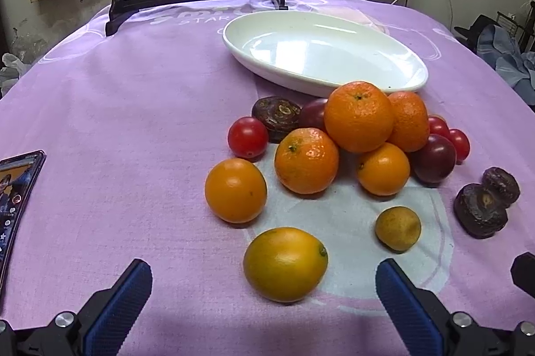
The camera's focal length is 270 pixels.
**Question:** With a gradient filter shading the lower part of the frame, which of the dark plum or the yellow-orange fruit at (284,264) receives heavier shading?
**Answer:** The yellow-orange fruit

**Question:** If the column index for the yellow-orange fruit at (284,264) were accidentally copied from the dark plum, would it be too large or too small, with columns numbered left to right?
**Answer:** Too large

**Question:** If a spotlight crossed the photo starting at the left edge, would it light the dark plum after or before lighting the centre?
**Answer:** After

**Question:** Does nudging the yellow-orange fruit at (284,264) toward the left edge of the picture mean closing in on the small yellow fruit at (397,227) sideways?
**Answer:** No

